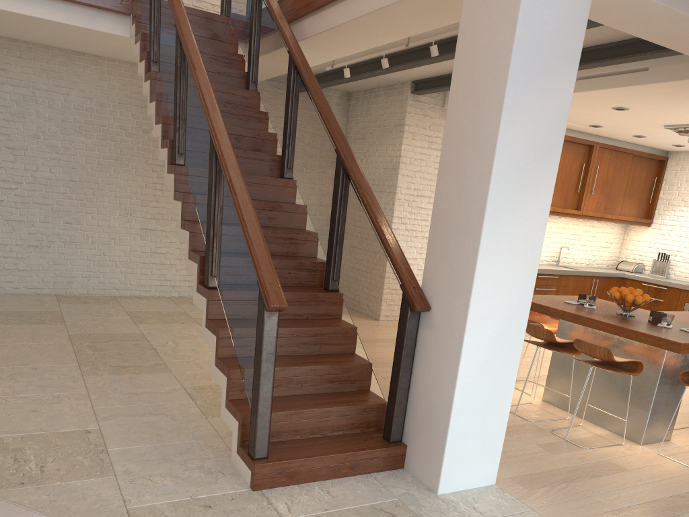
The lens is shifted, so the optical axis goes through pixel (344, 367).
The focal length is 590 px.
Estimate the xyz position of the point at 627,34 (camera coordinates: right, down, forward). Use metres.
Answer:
(2.22, -2.61, 4.59)

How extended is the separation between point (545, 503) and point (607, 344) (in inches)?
75.0

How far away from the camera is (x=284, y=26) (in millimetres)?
4827

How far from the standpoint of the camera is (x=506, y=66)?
9.16ft

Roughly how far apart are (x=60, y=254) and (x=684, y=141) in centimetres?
842

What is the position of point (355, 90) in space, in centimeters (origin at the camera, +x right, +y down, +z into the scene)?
(16, -393, 831)

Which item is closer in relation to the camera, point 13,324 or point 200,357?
point 200,357

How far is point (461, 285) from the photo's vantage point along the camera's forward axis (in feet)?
10.3

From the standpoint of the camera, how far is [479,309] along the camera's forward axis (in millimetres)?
3130

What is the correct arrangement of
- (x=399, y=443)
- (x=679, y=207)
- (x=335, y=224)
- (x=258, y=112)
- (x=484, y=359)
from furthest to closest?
(x=679, y=207) → (x=258, y=112) → (x=335, y=224) → (x=399, y=443) → (x=484, y=359)

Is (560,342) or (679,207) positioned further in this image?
(679,207)

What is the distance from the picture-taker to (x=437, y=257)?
3.31m

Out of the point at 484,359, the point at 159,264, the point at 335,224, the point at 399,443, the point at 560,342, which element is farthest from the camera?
the point at 159,264

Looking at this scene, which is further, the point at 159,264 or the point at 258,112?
the point at 159,264

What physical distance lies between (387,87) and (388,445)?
18.9ft

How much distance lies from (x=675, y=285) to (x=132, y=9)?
7774 millimetres

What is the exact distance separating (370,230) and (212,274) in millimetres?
1066

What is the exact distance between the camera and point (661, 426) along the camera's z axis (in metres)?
4.60

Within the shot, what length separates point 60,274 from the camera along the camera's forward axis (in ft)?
24.3

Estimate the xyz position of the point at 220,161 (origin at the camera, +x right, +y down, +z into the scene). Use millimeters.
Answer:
(-733, -1216, 3464)

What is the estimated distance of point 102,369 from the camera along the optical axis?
487 cm

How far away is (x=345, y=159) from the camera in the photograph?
13.0 ft

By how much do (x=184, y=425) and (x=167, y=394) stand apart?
2.06ft
